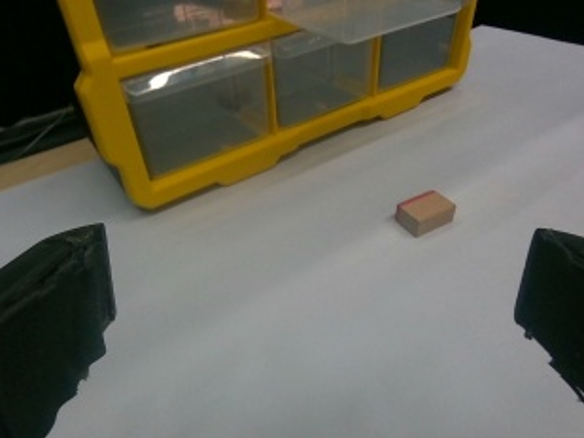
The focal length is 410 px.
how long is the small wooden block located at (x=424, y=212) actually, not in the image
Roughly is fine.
4 centimetres

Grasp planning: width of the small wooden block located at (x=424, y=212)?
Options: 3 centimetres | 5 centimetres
3 centimetres

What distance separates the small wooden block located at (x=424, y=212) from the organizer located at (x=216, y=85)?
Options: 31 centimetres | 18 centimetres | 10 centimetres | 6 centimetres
18 centimetres

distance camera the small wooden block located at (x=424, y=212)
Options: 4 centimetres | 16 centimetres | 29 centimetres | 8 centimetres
29 centimetres

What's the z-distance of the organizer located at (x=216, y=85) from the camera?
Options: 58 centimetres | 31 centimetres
31 centimetres

